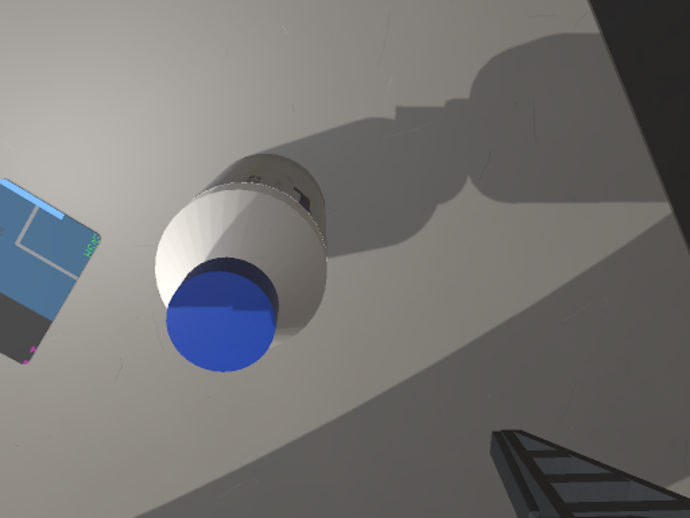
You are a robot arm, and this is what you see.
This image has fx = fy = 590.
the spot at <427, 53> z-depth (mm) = 275
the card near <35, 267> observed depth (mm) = 298
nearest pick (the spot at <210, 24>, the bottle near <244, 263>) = bottle near <244, 263>
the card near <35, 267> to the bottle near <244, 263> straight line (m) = 0.182
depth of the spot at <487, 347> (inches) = 12.6
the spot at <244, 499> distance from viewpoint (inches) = 13.6
